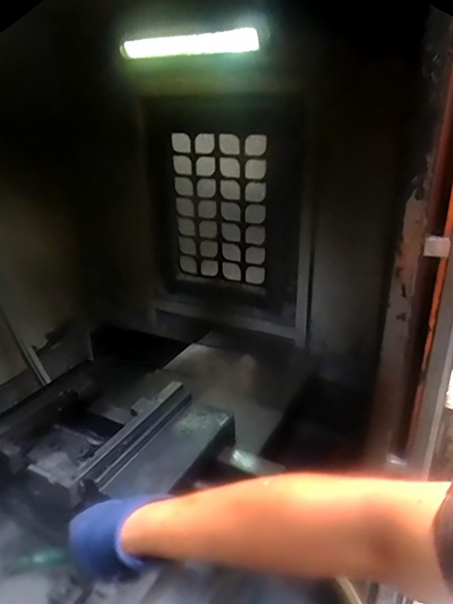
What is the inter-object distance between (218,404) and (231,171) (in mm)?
858

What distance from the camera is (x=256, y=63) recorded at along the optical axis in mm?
1501

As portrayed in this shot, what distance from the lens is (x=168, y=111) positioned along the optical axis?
5.826 ft

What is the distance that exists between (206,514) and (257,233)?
4.767 feet

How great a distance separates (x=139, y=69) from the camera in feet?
5.585

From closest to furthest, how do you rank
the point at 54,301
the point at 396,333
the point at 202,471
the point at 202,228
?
the point at 396,333 → the point at 202,471 → the point at 202,228 → the point at 54,301

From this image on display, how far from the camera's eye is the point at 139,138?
182.9 cm

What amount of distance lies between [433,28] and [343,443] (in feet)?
4.643

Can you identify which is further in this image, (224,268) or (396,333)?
(224,268)

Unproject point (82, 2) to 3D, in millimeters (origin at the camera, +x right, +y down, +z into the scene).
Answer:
(-506, -1053, 1636)

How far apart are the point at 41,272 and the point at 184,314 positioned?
0.685m

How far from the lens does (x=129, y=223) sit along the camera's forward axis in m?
2.009

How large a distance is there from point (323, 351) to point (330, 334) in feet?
0.308

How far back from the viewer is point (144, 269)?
81.22 inches

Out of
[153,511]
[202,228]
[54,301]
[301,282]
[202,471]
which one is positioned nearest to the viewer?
[153,511]

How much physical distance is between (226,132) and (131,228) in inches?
23.82

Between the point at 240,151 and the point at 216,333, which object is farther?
the point at 216,333

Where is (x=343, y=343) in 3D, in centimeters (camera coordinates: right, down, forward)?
(41.1, 14.4, 162.8)

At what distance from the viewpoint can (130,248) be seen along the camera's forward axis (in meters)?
2.050

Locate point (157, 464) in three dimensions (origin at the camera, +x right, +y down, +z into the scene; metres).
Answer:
(-0.125, 0.295, 0.843)

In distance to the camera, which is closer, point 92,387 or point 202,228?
point 92,387

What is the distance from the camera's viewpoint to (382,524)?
1.017 feet

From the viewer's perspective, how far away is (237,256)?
1842mm
